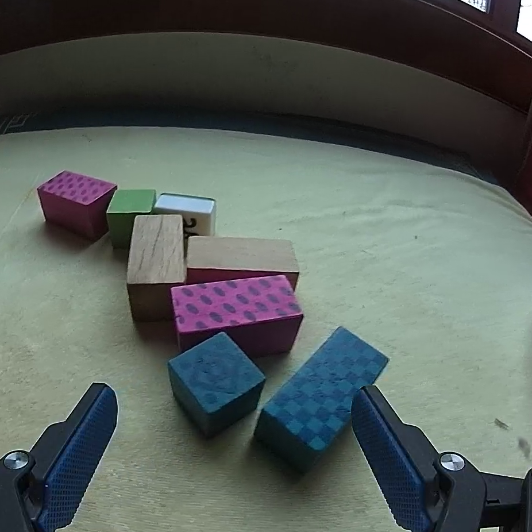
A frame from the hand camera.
If you swept your eyes down from the top edge of the picture, which of the tan wooden block at (156, 267) or the small teal wooden cube at (217, 384) would you come to first?
Answer:
The tan wooden block
Turning the photo upside down by spinning it 180 degrees, on which side would the tan wooden block at (156, 267) appear, right or left?
Answer:
Right
If the photo were flipped upside down, which of the tan wooden block at (156, 267) or the small teal wooden cube at (217, 384) would end up nearer the top edge?
Answer:
The small teal wooden cube
